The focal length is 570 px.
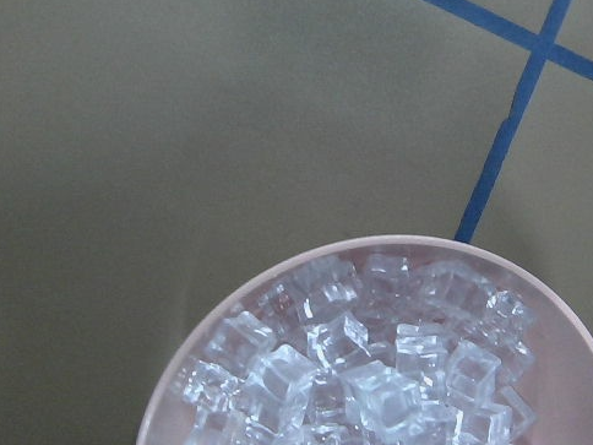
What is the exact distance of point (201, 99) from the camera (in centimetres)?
30.3

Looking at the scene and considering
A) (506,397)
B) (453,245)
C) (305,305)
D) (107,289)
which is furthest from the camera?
(107,289)

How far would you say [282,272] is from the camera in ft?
0.714

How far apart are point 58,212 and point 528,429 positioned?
267 millimetres

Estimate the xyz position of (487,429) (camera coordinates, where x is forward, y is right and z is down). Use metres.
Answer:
(0.257, 0.088, 0.096)

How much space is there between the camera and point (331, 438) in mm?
263

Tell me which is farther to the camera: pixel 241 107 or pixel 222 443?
pixel 241 107

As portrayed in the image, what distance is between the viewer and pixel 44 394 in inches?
12.22

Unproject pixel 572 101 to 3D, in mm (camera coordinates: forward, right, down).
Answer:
(317, 159, -70)

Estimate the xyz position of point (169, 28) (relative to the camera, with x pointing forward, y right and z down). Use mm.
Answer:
(299, -66, -101)

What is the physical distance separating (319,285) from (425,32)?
0.157 m

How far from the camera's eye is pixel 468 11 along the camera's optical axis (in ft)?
1.014

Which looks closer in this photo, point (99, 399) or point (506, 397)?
point (506, 397)

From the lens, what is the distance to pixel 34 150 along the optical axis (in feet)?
0.983

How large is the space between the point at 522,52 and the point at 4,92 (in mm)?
277

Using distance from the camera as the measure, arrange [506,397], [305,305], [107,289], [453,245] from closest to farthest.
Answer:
1. [453,245]
2. [305,305]
3. [506,397]
4. [107,289]

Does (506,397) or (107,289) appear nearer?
(506,397)

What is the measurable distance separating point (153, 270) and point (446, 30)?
20.7 centimetres

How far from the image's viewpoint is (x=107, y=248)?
30.6 cm

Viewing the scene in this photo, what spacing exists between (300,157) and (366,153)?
3.7cm

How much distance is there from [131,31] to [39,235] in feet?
0.382

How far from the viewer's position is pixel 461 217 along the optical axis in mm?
318

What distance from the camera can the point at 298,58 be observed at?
0.305 m
